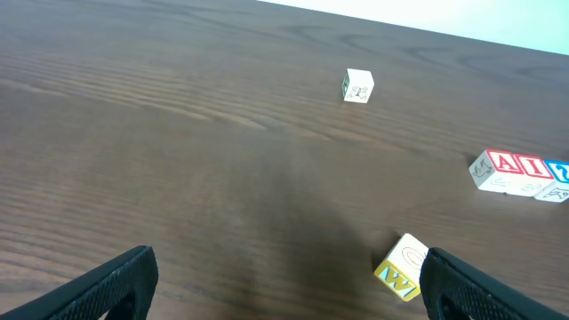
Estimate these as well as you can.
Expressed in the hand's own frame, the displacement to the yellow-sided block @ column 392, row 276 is 7.6 cm to the right, 9.4 cm down and 7.8 cm forward.
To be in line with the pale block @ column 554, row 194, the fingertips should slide 27.1 cm to the right.
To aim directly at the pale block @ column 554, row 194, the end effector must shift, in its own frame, down.
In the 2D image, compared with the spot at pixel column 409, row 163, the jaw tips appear lower.
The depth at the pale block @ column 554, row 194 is 28.9 cm.
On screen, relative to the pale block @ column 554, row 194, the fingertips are lower.
